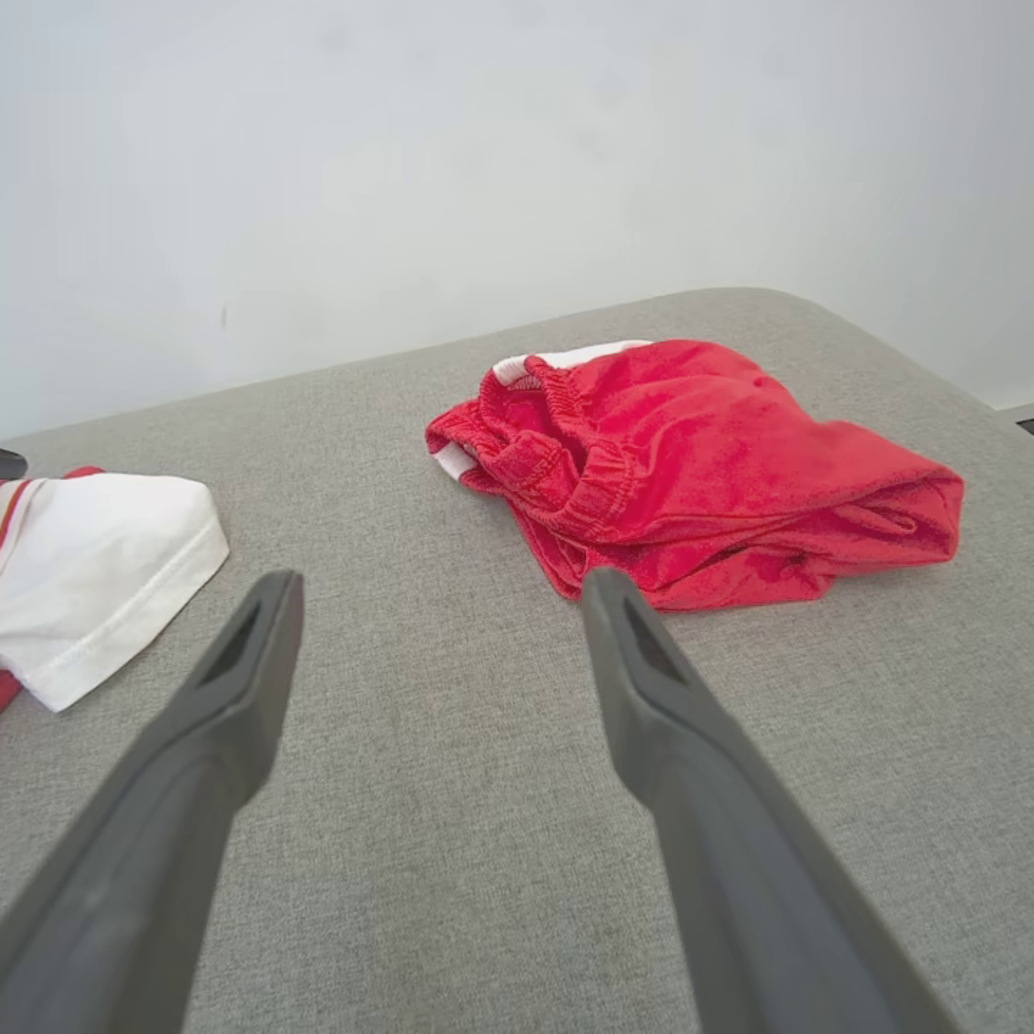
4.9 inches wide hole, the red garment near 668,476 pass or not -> No
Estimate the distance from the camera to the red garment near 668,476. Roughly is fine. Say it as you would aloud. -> Ten inches
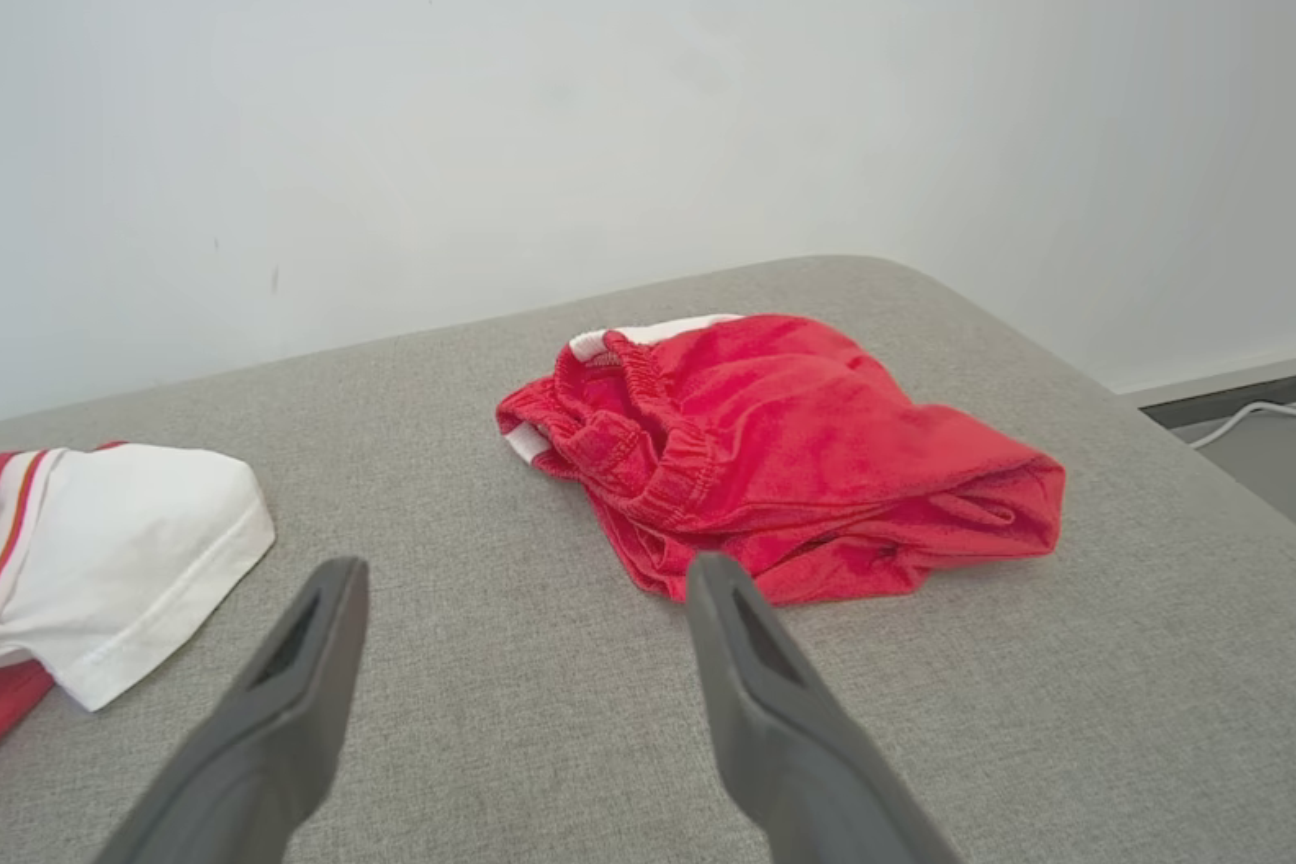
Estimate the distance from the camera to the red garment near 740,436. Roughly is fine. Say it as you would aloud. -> Eleven inches
